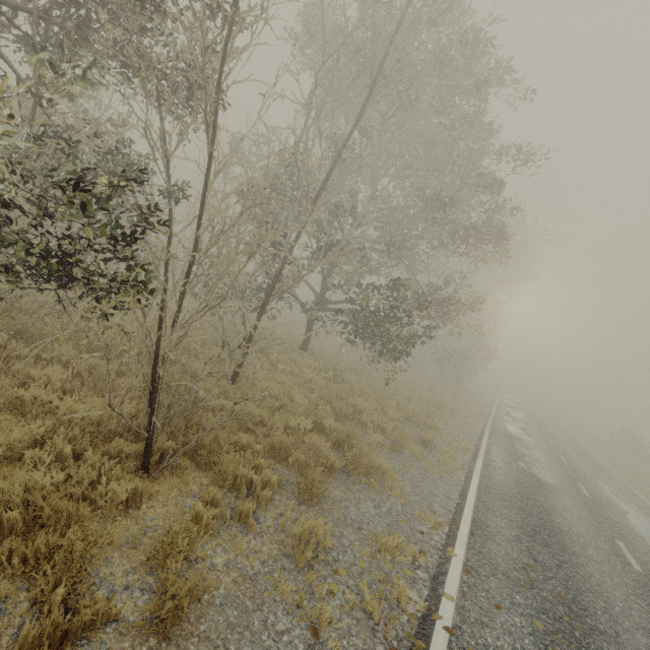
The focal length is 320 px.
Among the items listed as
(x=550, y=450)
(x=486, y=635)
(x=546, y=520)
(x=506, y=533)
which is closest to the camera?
(x=486, y=635)

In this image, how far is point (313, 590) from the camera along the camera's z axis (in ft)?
13.0

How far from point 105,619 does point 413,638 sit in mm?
3266

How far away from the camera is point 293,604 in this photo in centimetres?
366

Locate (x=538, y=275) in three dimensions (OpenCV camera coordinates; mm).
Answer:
(18203, -4194, 27672)

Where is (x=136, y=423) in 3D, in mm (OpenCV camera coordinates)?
(-3234, 1682, 5578)

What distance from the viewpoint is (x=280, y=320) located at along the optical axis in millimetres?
26422

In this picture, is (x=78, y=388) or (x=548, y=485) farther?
(x=548, y=485)

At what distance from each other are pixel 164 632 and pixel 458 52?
616 inches

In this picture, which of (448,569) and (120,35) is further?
(120,35)

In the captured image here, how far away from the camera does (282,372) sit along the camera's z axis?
12.4m

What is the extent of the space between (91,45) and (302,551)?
29.8 ft

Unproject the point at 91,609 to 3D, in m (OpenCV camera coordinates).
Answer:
(-1.98, 2.42, 2.76)

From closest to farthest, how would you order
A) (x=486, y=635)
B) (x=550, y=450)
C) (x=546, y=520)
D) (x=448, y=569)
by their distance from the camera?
1. (x=486, y=635)
2. (x=448, y=569)
3. (x=546, y=520)
4. (x=550, y=450)

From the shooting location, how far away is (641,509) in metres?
13.4

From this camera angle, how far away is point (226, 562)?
3869mm

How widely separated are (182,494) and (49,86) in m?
8.72

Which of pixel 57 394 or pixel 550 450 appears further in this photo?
pixel 550 450

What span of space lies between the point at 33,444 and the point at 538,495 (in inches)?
487

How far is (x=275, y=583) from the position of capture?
12.6 ft

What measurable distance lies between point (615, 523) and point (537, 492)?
2.56 m

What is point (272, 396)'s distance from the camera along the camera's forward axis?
9445 millimetres

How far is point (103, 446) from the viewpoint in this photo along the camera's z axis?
5.20m
